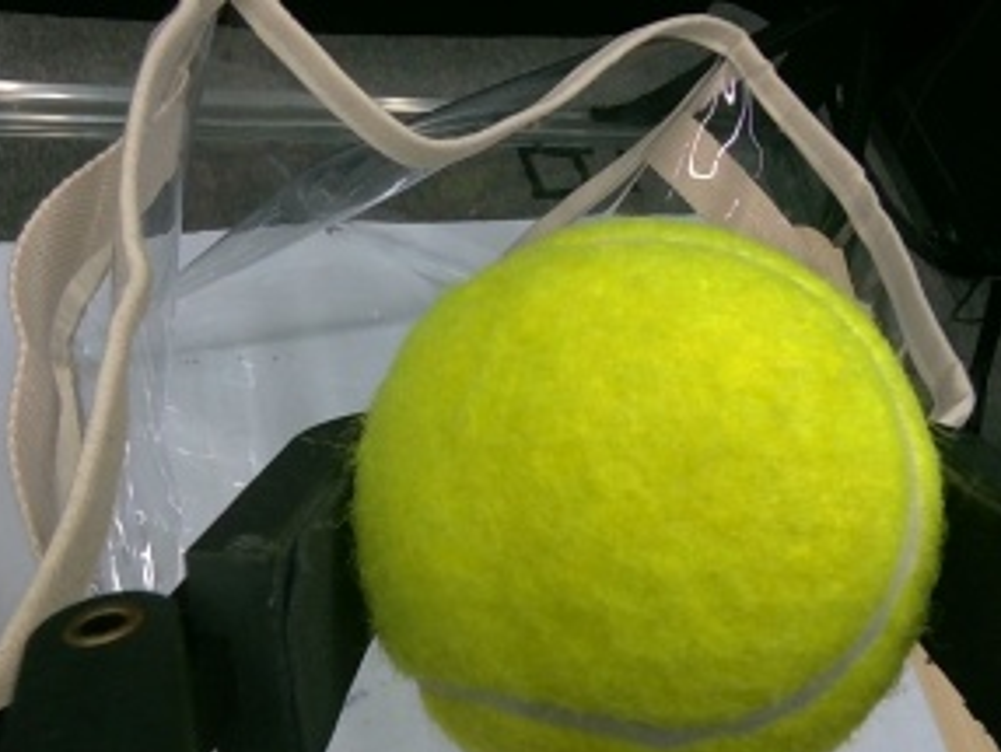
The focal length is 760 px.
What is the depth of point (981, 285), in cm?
154.7
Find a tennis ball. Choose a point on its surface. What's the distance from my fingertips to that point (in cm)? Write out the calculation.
Where the fingertips would meet: pixel (625, 463), depth ~ 11.2 cm
Tennis ball: pixel (645, 508), depth ~ 6.8 cm
Ahead = object depth - fingertip depth = 6.8 - 11.2 = -4.4 cm
Right of the fingertips ~ -0.2 cm
Down from the fingertips ~ 0.2 cm
Total distance = sqrt(ahead**2 + right**2 + down**2) = sqrt((-4.4)**2 + (-0.2)**2 + 0.2**2) = 4.4 cm
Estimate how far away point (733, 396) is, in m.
0.07
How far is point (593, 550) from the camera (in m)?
0.07
